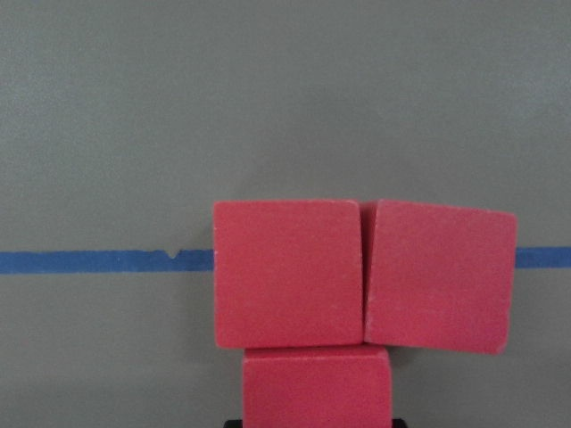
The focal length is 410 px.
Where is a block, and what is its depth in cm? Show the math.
Location: (288, 265)
Opposite edges: (214, 275), (361, 272)
Size in the image = √((361 - 214)² + (275 - 272)²) = 147 px
True size ≈ 5.1 cm
Depth = focal length · true size / size in the image = 410 · 5.1 / 147 = 14.2 cm
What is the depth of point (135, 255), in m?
0.189
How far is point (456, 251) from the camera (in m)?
0.145
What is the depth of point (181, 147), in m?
0.191
